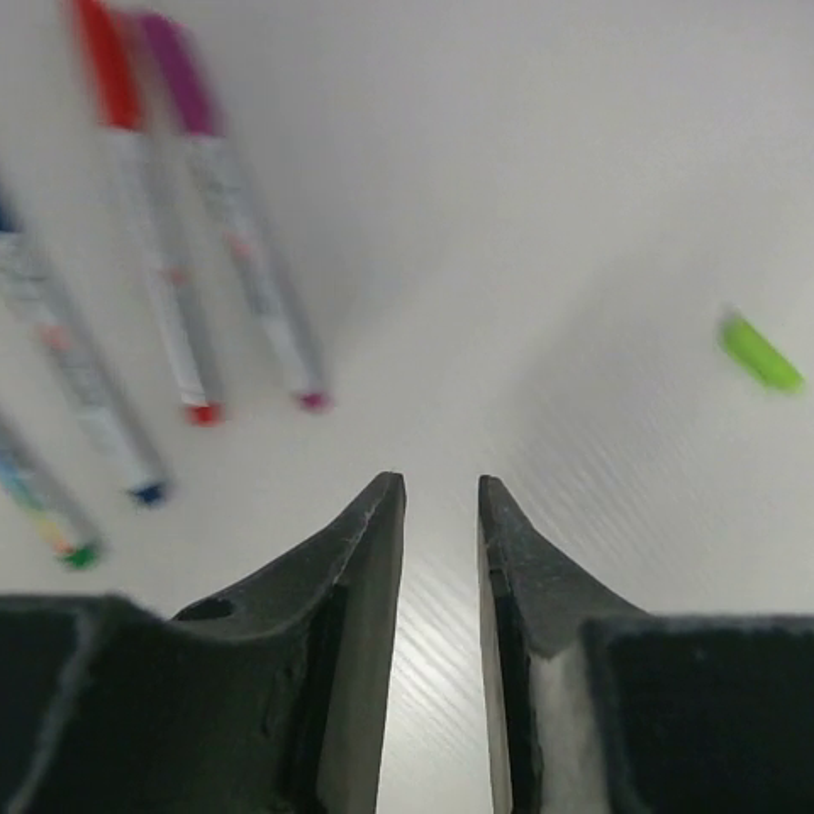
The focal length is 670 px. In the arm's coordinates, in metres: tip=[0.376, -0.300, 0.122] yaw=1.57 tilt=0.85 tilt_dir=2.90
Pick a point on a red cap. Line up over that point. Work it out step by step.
Red cap: at (99, 33)
Going straight down, the gripper lands at: (403, 448)
Gap right in the image: about -0.099 m
Gap up in the image: about 0.136 m
Image right, in the arm's axes = (cos(yaw), sin(yaw)) = (cos(1.57), sin(1.57)) = (0.001, 1.000)
Image up, in the arm's axes = (-sin(yaw), cos(yaw)) = (-1.000, 0.001)
Move = gap right * image right + gap up * image up = -0.099 * (0.001, 1.000) + 0.136 * (-1.000, 0.001) = (-0.136, -0.099) m
Target = tip + move = (0.376, -0.300) + (-0.136, -0.099) = (0.240, -0.399) m
Distance to move = sqrt((-0.136)^2 + (-0.099)^2) = 0.168 m
Already lined up (within 0.02 m)? 0.168 >= 0.02, so no
